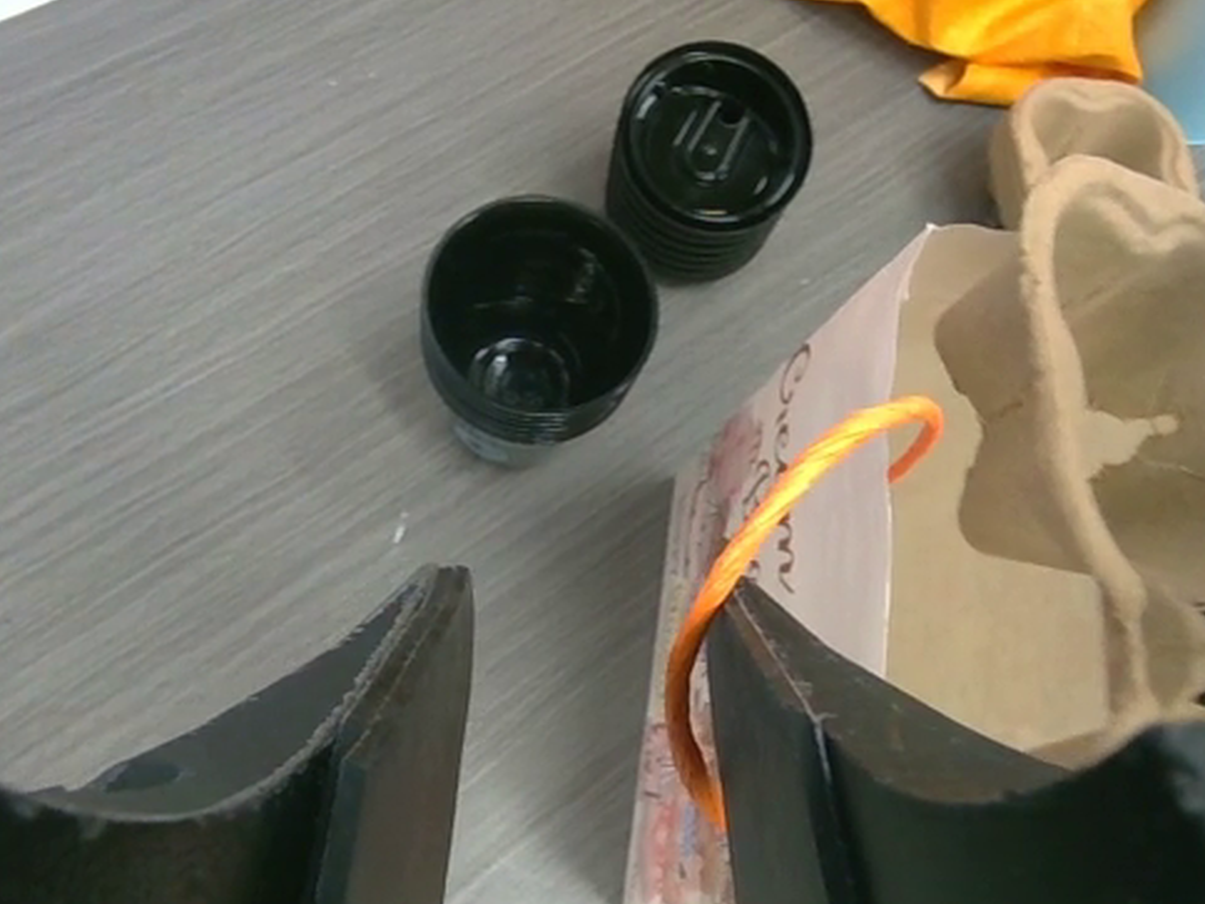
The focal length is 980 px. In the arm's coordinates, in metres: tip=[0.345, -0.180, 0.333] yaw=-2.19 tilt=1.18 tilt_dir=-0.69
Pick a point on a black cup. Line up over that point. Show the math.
Black cup: at (541, 307)
Where the gripper would land: (475, 704)
Offset right in the image ≈ 0.019 m
Offset up in the image ≈ 0.165 m
Image right, in the arm's axes = (cos(yaw), sin(yaw)) = (cos(-2.19), sin(-2.19)) = (-0.580, -0.814)
Image up, in the arm's axes = (-sin(yaw), cos(yaw)) = (0.814, -0.580)
Move = offset right × image right + offset up × image up = 0.019 × (-0.580, -0.814) + 0.165 × (0.814, -0.580) = (0.123, -0.111) m
New position = tip + move = (0.345, -0.180) + (0.123, -0.111) = (0.468, -0.291) m
Distance to move = √(0.123² + (-0.111)²) = 0.166 m
Lined up before moving (within 0.02 m)? 0.166 ≥ 0.02, so no
